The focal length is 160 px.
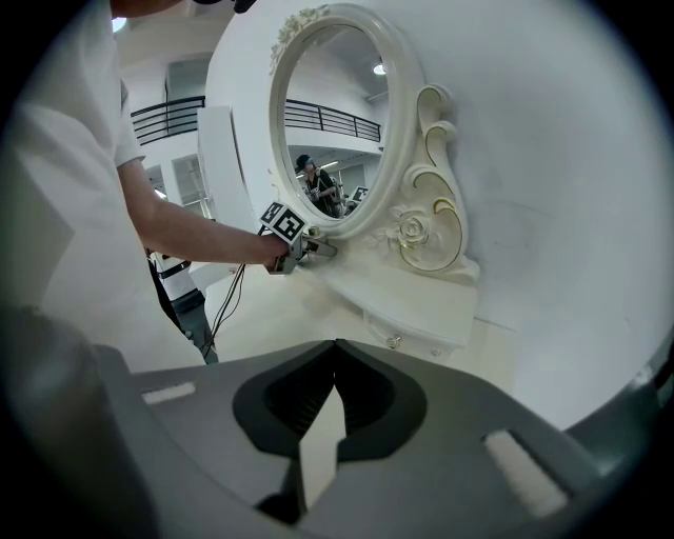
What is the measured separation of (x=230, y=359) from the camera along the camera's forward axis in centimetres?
29.3

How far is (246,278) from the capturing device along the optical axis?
26.36 inches

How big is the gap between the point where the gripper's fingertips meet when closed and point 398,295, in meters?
0.199

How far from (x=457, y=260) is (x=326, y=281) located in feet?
0.875

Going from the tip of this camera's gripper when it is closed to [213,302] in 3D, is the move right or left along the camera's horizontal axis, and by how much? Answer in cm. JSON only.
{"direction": "left", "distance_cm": 47.9}

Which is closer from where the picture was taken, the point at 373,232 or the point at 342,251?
the point at 373,232

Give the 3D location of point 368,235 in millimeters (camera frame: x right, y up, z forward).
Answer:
(72, 71, 366)

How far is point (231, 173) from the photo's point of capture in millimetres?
980

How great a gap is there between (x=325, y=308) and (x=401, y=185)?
1.099ft

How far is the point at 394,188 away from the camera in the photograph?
26.5 cm

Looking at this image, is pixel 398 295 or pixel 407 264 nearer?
pixel 398 295

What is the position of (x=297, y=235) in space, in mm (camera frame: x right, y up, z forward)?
(-90, 68, 350)

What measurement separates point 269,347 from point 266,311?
142mm

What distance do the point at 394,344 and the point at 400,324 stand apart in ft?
0.163

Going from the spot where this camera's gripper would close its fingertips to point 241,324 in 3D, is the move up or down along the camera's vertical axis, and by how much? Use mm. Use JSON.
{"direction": "down", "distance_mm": 116}

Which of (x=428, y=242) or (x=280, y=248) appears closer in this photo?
(x=428, y=242)

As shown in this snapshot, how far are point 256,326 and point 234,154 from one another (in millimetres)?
1300

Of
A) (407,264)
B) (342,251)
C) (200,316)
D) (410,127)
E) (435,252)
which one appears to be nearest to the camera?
(410,127)

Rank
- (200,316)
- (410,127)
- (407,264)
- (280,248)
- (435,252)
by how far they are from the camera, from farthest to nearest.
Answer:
1. (200,316)
2. (280,248)
3. (407,264)
4. (435,252)
5. (410,127)

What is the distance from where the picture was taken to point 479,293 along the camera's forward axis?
243 millimetres

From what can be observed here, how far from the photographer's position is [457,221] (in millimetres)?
212

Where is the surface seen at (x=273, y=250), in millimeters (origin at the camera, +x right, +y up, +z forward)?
(-146, 35, 349)

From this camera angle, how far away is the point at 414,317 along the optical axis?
220 millimetres

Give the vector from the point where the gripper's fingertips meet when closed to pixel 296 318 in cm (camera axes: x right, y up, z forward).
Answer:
(-10.0, -8.6, 29.1)

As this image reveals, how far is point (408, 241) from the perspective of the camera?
0.277 meters

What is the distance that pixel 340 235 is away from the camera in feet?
1.373

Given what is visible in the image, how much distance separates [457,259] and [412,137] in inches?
8.43
